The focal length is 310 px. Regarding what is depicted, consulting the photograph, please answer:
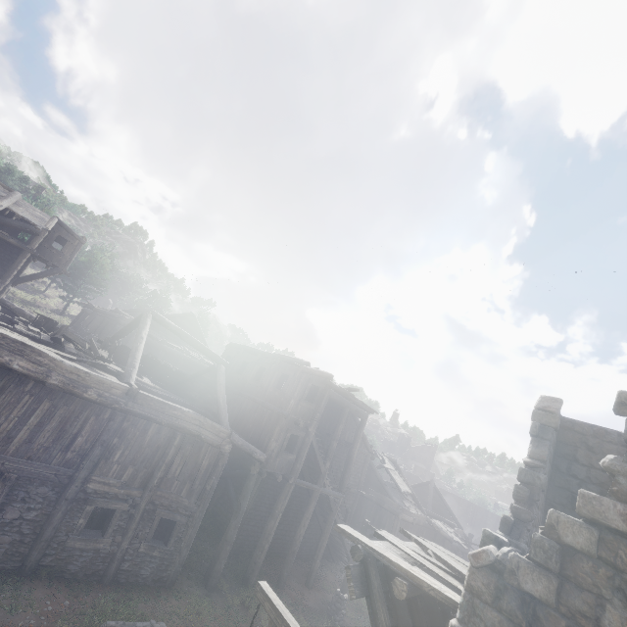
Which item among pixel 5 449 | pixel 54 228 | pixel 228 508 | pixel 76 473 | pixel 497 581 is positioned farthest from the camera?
pixel 54 228

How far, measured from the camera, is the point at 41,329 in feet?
42.5

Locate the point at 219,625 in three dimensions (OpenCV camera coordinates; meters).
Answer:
(-3.48, 11.60, 11.66)

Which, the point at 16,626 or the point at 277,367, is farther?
the point at 277,367

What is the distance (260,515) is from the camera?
18.0 meters

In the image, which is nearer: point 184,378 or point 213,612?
point 213,612

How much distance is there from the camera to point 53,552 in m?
9.80

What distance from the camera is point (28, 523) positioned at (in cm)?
941

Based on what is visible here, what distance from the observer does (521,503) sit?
7520 millimetres

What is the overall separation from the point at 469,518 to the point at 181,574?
2530 inches

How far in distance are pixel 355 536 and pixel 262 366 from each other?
45.5ft

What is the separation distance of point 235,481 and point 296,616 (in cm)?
701

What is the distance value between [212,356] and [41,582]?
10.3m

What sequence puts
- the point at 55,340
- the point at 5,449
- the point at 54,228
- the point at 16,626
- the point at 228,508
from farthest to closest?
the point at 54,228 > the point at 228,508 > the point at 55,340 > the point at 5,449 > the point at 16,626

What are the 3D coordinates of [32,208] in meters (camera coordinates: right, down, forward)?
(-20.20, -7.58, 22.56)

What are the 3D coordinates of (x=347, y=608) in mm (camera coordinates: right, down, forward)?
(1902, 16621, 17641)

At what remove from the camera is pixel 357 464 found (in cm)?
2402

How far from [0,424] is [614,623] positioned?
13.8m

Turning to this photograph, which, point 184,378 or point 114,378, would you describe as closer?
point 114,378

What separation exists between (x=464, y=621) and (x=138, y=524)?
37.2 ft

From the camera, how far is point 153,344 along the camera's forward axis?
2652cm

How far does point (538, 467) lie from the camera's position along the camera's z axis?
26.0ft

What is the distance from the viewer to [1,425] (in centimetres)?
905
